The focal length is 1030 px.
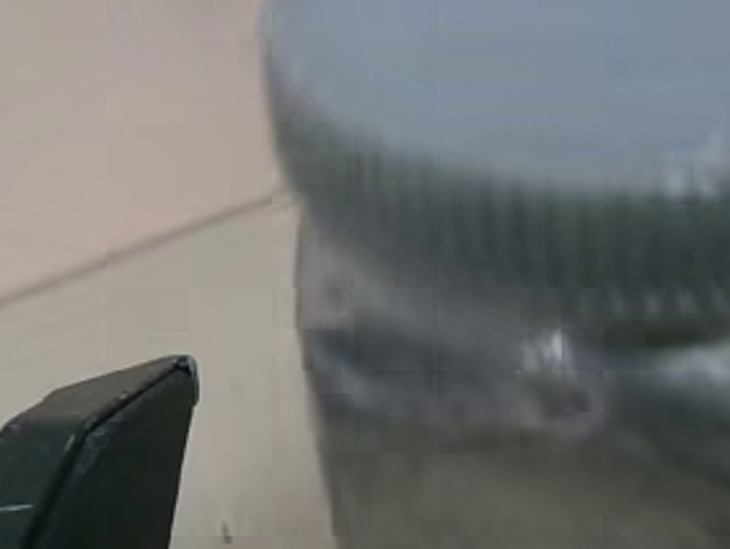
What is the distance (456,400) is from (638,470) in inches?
0.46

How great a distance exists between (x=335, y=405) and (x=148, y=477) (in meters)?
0.02

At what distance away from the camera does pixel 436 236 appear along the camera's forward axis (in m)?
0.06

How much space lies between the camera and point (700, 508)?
0.196ft

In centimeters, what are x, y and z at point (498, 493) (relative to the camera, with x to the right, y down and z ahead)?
(0.9, 1.4, 6.4)

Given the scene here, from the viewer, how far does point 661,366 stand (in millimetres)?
56

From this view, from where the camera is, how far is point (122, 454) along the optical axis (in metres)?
0.08

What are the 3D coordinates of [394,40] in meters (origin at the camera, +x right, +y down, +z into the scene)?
(0.002, -0.014, 0.064)

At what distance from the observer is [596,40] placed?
0.06 meters

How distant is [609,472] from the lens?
0.196 feet

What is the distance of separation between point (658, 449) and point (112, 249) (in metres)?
0.19

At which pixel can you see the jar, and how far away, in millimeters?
[630, 482], 60 millimeters

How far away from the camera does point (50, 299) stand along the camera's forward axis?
22.5 centimetres

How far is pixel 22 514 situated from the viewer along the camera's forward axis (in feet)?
0.23
